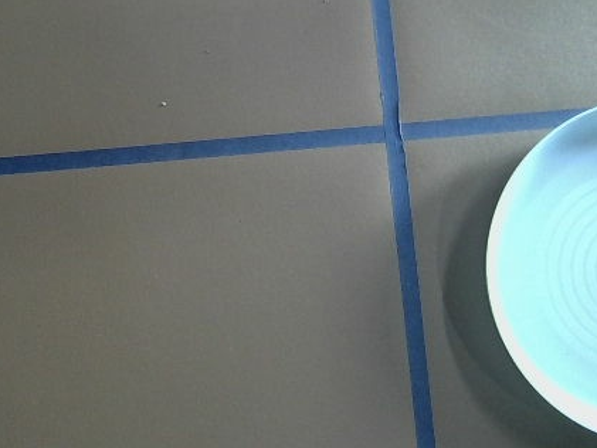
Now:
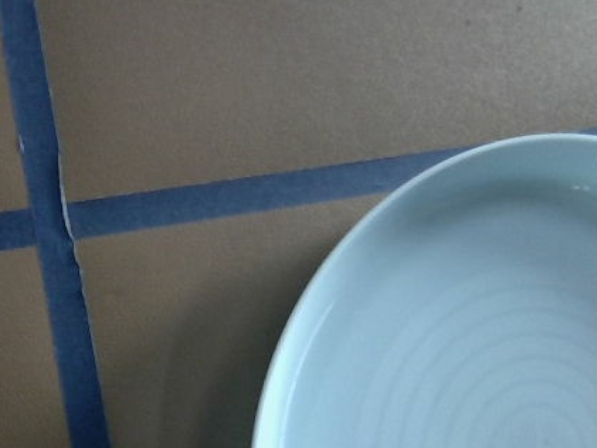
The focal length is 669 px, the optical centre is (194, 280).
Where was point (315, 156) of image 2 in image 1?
[524, 107]
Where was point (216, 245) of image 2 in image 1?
[470, 148]
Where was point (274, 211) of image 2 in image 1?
[501, 133]
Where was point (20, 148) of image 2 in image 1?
[381, 97]
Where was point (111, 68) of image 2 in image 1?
[425, 61]
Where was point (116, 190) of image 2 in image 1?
[424, 119]
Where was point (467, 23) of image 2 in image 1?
out of view
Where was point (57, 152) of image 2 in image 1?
[397, 99]
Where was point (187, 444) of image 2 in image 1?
[450, 242]
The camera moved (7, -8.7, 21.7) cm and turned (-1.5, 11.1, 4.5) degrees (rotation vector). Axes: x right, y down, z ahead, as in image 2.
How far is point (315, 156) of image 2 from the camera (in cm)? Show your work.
Same point in image 1: (524, 107)
Lens distortion: small
Corrected for the turn = (524, 107) rotated by (1.5, -11.1, -4.5) degrees = (363, 82)
Parallax in y = 82 − 156 = -74 px
Pixels from centre = 82 − 280 = -198 px
Depth = (focal length × move down − pixels from centre × move ahead) / parallax = (669 × (-8.7) − (-198) × 21.7) / (-74) = (-5820.3 − (-4296.6)) / (-74) = -1523.7 / (-74) = 20.6 cm
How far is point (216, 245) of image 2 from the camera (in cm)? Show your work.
Same point in image 1: (470, 148)
Lens distortion: small
Corrected for the turn = (470, 148) rotated by (1.5, -11.1, -4.5) degrees = (318, 122)
Parallax in y = 122 − 245 = -123 px
Pixels from centre = 122 − 280 = -158 px
Depth = (focal length × move down − pixels from centre × move ahead) / parallax = (669 × (-8.7) − (-158) × 21.7) / (-123) = (-5820.3 − (-3428.6)) / (-123) = -2391.7 / (-123) = 19.4 cm
